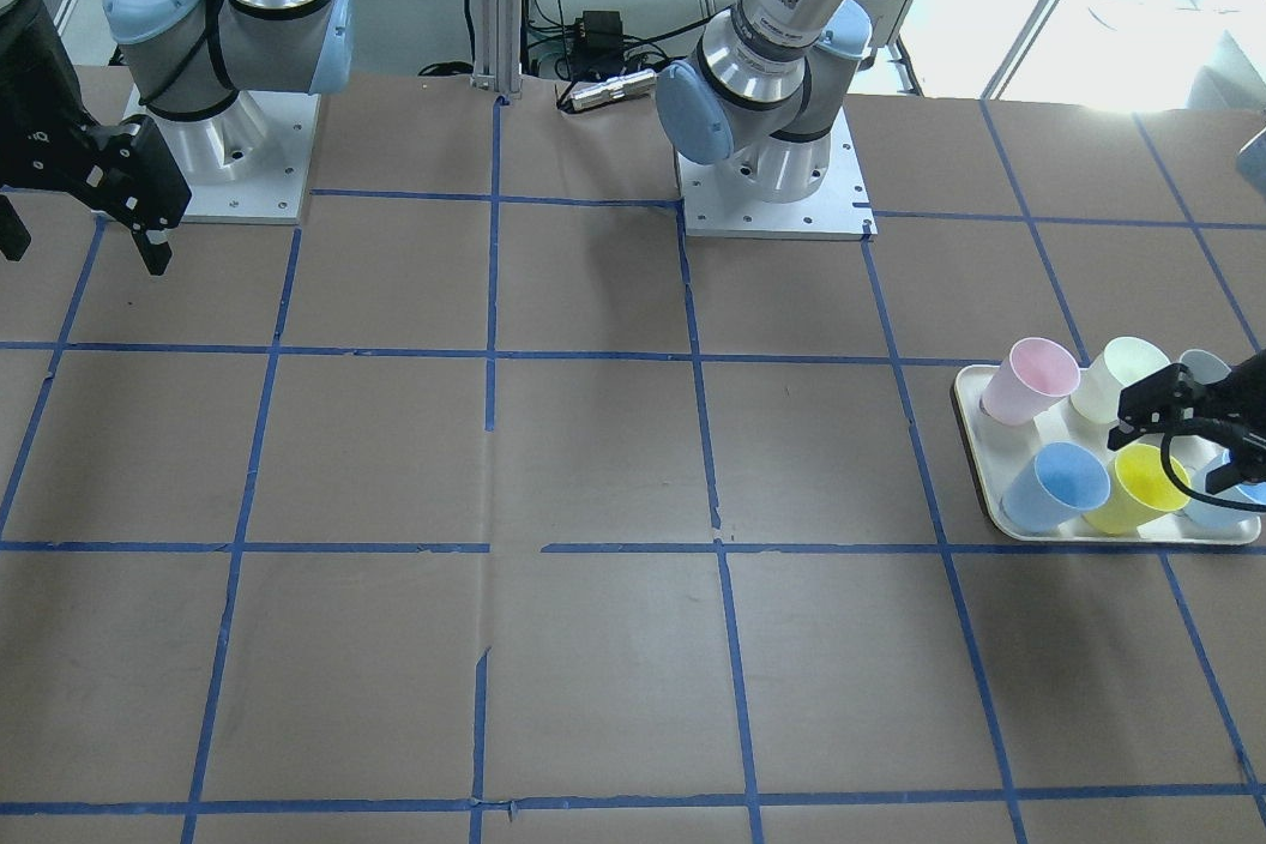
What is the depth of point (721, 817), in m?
0.740
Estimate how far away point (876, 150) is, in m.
1.167
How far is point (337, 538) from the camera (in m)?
0.852
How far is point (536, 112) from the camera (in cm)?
116.8
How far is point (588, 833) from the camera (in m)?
0.725
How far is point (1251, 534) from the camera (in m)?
0.895
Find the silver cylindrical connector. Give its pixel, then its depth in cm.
(616, 86), 117.6 cm
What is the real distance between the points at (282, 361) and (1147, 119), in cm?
126.3
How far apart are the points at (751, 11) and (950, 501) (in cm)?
54.5
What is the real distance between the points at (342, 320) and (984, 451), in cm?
75.1
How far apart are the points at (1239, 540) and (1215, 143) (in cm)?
66.5
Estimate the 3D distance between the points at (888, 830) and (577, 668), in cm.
30.8
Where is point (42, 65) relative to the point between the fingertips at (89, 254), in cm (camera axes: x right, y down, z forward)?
4.4, -6.9, -12.1
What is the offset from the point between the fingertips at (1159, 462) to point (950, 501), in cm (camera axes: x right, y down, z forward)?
-10.4, 5.1, 16.9
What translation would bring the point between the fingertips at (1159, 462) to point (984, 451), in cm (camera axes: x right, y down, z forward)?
-4.9, -0.3, 20.3
